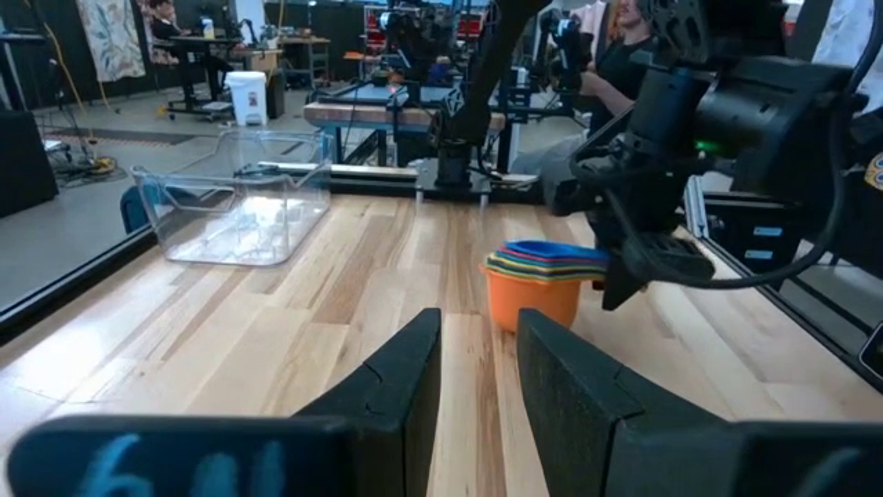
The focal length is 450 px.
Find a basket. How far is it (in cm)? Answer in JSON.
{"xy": [235, 213], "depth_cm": 49.0}
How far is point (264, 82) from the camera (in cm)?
439.5
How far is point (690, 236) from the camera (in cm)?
66.1
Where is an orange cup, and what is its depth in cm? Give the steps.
Location: (516, 294)
Edge pixels: (489, 297), (575, 311)
Span in the image = √((575 − 489)² + (311 − 297)²) = 87 px
Real span ≈ 7.5 cm
Distance = focal length × real span / span in the image = 450 × 7.5 / 87 = 38.8 cm
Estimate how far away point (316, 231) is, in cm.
61.1
